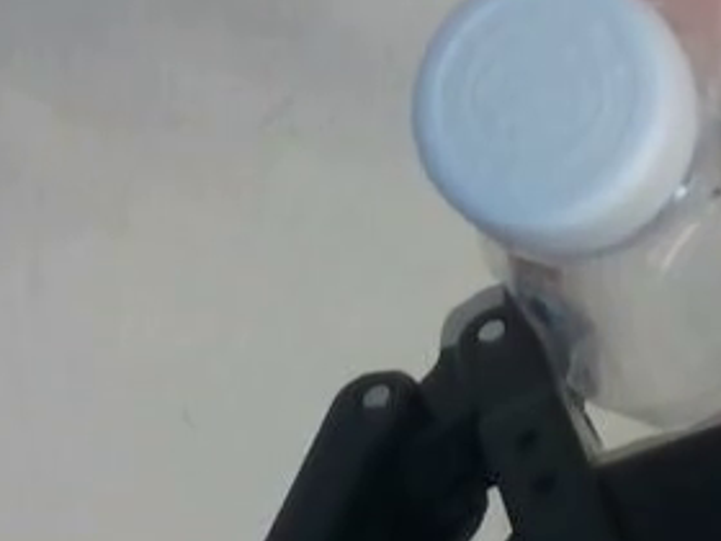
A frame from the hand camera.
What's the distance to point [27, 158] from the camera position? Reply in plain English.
Measured from the camera, point [27, 158] is 45.4 centimetres away.
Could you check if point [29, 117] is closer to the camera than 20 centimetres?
no
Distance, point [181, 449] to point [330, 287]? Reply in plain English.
distance from point [181, 449] to point [330, 287] is roughly 8.6 centimetres
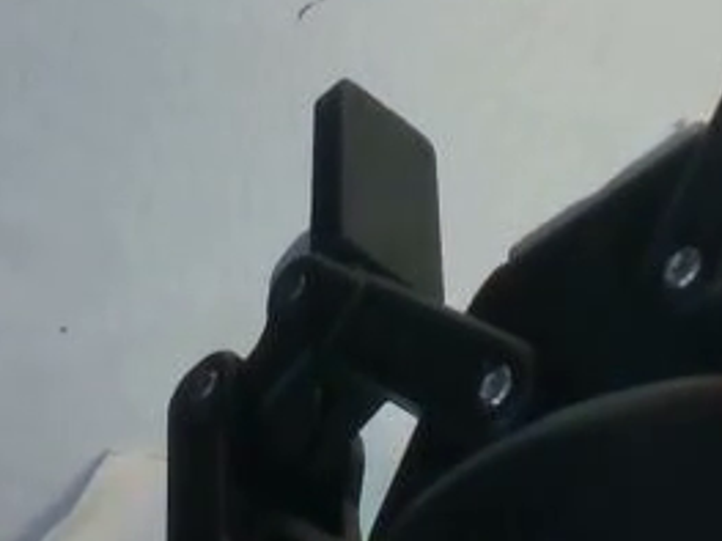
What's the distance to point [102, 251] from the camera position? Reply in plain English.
Measured from the camera, point [102, 251] is 71.0 centimetres away.
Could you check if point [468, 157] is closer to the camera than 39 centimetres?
no
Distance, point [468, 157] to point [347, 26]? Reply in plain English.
distance from point [468, 157] to point [347, 26] is roughly 8.1 centimetres
